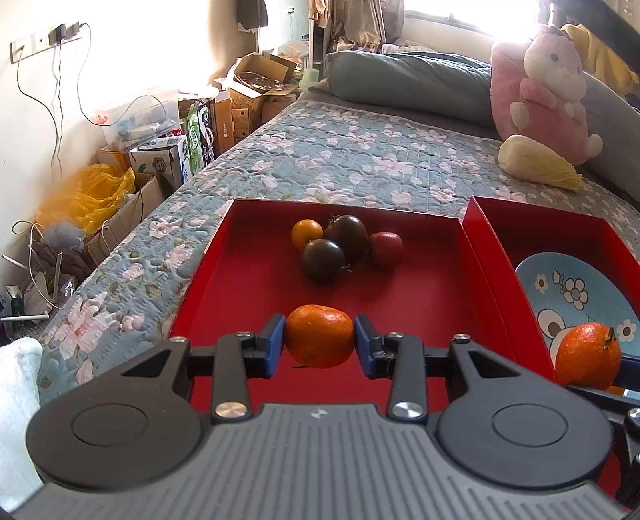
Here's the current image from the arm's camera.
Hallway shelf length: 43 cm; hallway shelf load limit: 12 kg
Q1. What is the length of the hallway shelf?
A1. 43 cm

Q2. What's the depth of the yellow bag at (100, 192) in this frame (inches)? Use a full sentence.
A2. The yellow bag at (100, 192) sits 32.9 in from the camera.

Q3. Does the camera see the surface at (504, 26) from a shorter distance than the surface at (164, 72)? Return a boolean.
A3. false

Q4. distance camera the floral quilt at (340, 152)
In inches, please. Use a full sentence.
A4. The range from the camera to the floral quilt at (340, 152) is 18.1 in.

Q5. Estimate depth: the mandarin at (319, 336). In inches, please. Use a full sentence.
A5. The depth of the mandarin at (319, 336) is 5.1 in.

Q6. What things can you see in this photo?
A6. A gripper, oranges, tomato-like fruits, red boxes, a blue plate, a floral quilt, a pink plush toy, cardboard boxes and cables

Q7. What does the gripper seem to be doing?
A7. It seems to be moving an orange fruit between the red box and the blue plate.

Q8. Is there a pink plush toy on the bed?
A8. Yes, there is.

